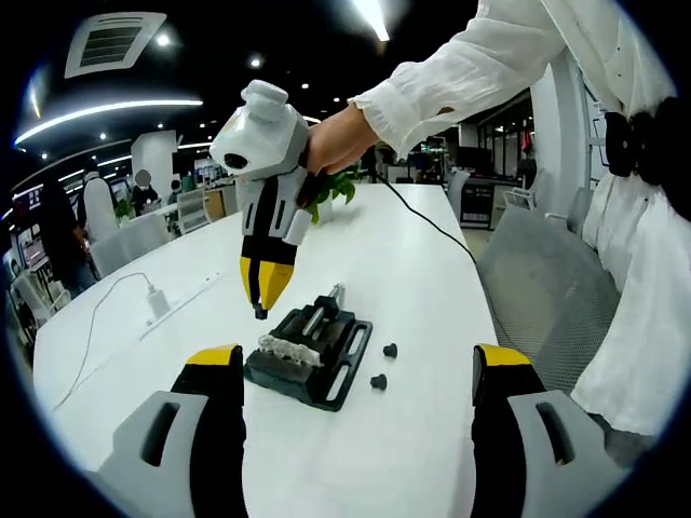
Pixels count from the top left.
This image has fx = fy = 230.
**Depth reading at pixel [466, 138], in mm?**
4942 mm

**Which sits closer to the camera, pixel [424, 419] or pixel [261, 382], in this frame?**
Pixel [424, 419]

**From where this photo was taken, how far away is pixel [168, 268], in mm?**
554 mm

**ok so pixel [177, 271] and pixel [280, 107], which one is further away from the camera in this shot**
Pixel [177, 271]

